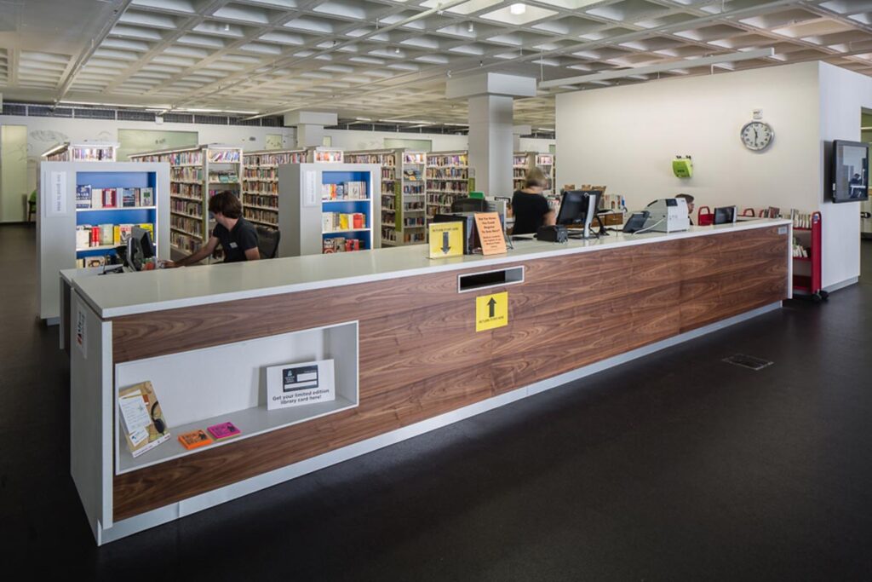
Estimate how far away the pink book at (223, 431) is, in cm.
294.3
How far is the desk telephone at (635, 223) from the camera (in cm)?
576.6
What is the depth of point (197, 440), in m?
2.842
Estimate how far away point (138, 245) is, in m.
4.668
